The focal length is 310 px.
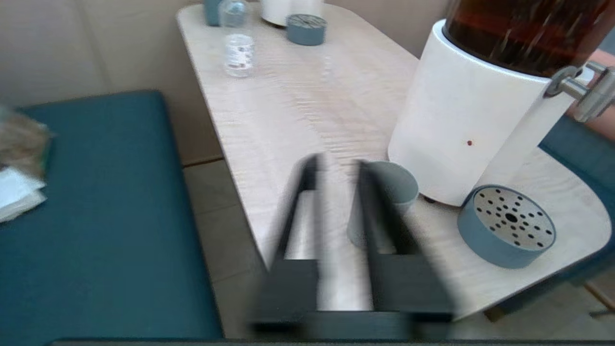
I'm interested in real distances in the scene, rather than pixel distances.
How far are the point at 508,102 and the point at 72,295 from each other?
87.3cm

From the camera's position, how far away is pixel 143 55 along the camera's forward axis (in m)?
1.206

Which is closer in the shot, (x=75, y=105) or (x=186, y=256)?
(x=186, y=256)

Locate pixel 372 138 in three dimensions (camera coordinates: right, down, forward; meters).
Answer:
(0.130, -0.077, 0.645)

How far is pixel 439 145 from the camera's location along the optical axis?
467 millimetres

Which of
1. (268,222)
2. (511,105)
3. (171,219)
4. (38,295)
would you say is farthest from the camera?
(171,219)

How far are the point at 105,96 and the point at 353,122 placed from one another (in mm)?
1035

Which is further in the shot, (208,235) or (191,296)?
(208,235)

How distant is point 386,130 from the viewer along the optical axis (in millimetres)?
669

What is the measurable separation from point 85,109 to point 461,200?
4.137 feet

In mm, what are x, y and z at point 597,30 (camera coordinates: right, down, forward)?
(328, -165, 352)

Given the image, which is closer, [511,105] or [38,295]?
[511,105]

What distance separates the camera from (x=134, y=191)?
0.872m

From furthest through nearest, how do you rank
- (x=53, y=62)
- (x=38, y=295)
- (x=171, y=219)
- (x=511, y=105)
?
1. (x=53, y=62)
2. (x=171, y=219)
3. (x=38, y=295)
4. (x=511, y=105)

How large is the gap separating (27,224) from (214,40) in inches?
27.18

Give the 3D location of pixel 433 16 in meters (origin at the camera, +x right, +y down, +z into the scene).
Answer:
(0.626, -0.803, 1.559)

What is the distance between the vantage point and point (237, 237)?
1376 millimetres

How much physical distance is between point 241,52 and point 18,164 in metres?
0.689

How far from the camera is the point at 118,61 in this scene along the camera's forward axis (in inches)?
46.52

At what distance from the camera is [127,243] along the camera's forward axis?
0.752 meters

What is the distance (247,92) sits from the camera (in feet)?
2.370

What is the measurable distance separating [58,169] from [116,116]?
0.945 ft

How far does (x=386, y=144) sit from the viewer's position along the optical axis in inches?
25.03
